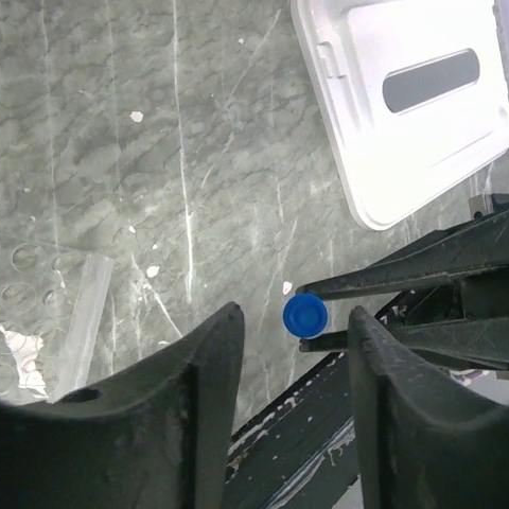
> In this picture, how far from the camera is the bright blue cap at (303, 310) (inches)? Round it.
6
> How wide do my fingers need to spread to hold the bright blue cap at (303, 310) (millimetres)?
14
